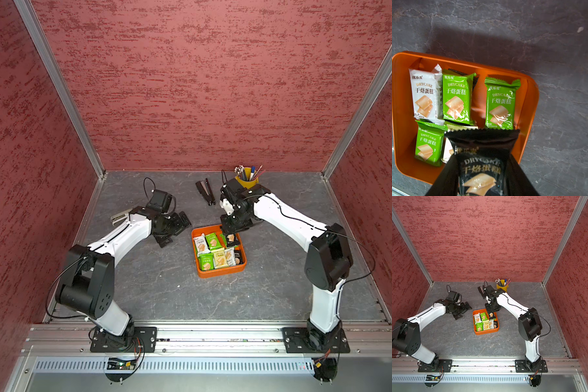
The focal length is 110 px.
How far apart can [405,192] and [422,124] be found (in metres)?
0.23

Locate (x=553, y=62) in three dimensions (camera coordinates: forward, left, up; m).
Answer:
(0.173, -0.091, 0.048)

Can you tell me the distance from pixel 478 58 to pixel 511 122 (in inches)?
4.22

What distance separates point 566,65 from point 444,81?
18.0cm

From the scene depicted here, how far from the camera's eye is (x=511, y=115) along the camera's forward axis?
0.18m

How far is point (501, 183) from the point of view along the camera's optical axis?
9.9cm

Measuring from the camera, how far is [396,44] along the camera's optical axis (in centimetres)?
18.5

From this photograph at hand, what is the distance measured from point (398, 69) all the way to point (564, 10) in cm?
23.5

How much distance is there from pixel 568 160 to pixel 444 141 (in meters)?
0.22

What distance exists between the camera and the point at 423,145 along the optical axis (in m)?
0.19

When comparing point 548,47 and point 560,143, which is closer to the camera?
point 548,47

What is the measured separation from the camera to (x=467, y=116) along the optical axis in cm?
17.1

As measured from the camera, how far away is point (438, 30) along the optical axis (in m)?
0.17

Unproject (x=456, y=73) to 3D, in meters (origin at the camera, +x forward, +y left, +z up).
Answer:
(0.170, 0.052, 0.035)

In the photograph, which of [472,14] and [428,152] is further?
[428,152]

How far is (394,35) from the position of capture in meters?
0.18

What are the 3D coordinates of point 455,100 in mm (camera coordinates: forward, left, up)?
(169, 53, -4)

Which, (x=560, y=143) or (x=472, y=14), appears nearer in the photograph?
(x=472, y=14)

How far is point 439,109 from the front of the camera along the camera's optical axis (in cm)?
17.6

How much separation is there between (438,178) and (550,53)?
0.19 meters

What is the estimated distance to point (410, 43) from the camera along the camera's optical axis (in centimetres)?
18.3
